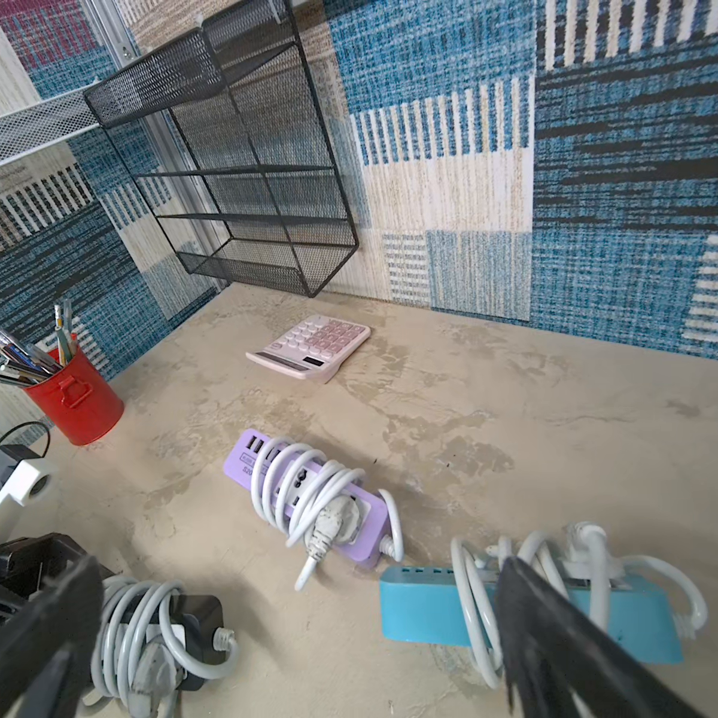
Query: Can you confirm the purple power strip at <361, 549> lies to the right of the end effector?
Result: Yes
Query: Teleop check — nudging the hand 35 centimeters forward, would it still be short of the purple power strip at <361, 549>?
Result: No
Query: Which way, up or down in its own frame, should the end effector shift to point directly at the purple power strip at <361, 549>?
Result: Down
